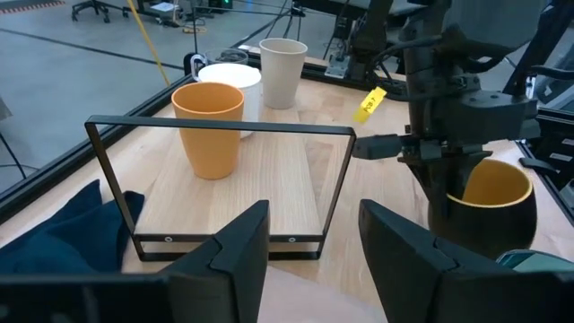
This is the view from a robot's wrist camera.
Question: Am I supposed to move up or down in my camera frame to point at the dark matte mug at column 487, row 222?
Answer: down

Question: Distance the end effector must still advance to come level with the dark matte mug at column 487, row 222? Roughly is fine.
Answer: 6 in

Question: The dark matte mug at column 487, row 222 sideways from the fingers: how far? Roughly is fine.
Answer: right: 7 in

